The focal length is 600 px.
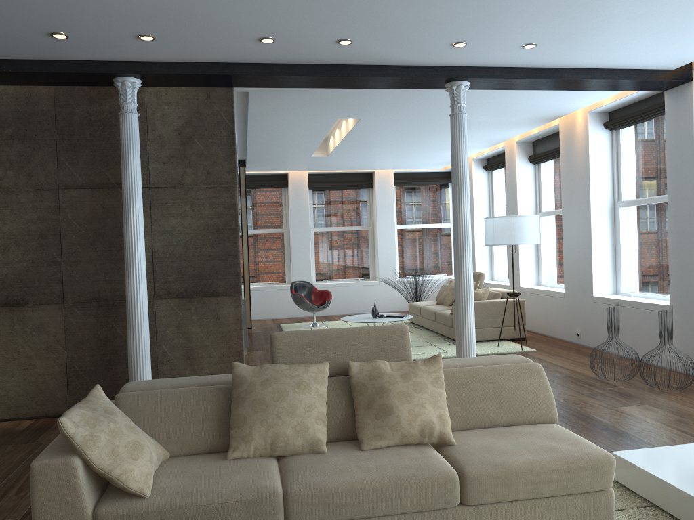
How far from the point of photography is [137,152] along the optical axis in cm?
511

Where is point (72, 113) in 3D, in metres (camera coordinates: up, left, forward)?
(1.29, 2.41, 5.26)

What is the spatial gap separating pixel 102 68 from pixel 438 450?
3.99 m

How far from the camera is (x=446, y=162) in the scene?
11.7 metres

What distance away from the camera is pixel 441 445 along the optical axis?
3037mm

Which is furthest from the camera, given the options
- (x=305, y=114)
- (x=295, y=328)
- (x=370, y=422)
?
(x=295, y=328)

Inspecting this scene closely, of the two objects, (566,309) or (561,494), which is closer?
(561,494)

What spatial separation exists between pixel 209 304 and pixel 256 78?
6.75 ft

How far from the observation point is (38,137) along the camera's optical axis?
206 inches

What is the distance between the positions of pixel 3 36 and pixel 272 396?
11.0ft

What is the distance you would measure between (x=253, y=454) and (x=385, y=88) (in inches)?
152

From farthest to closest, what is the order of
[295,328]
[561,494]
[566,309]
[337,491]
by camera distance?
[295,328] → [566,309] → [561,494] → [337,491]

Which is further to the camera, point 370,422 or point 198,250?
point 198,250

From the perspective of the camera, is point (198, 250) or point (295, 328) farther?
point (295, 328)

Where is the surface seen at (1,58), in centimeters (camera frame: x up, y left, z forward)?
(160, 273, 476)

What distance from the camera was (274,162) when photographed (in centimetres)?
1083

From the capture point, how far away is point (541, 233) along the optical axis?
376 inches

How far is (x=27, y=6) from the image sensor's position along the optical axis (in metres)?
3.80

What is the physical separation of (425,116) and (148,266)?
389cm

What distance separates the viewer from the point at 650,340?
658 cm

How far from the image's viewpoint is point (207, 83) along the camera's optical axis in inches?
209

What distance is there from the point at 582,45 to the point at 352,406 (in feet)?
12.0

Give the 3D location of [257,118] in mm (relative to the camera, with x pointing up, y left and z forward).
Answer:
(1705, 1083, 7251)
